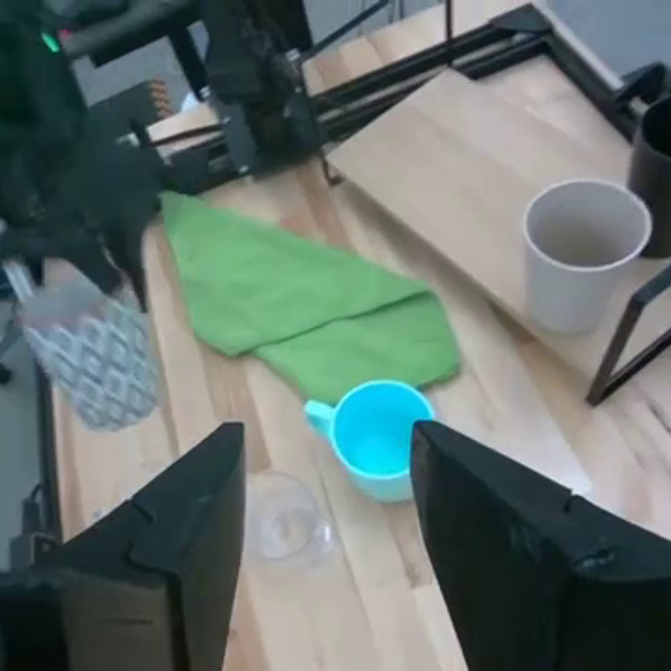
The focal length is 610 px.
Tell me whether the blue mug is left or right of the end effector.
Right.
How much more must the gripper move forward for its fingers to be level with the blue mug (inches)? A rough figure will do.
15in.
